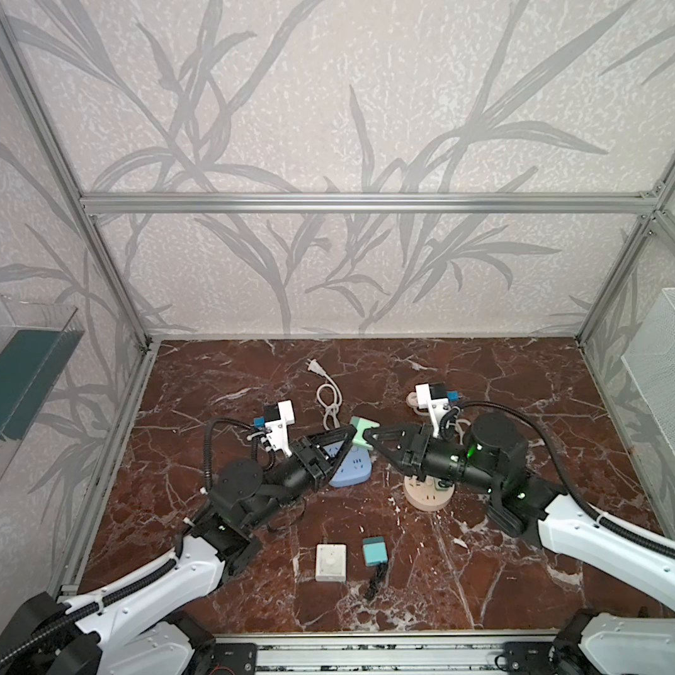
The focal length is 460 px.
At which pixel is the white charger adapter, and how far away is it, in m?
(330, 561), 0.840 m
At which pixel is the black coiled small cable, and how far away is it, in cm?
(381, 568), 84.2 cm
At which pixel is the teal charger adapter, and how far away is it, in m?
(374, 548), 0.866 m
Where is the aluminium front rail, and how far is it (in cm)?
(291, 667), 76.6 cm
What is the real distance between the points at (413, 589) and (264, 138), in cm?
88.6
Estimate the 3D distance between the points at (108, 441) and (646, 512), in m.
1.184
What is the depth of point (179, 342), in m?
1.246
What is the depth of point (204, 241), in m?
1.057
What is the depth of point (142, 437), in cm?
104.5
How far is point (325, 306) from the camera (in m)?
1.212
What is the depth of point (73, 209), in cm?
94.7
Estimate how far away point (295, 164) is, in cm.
92.7
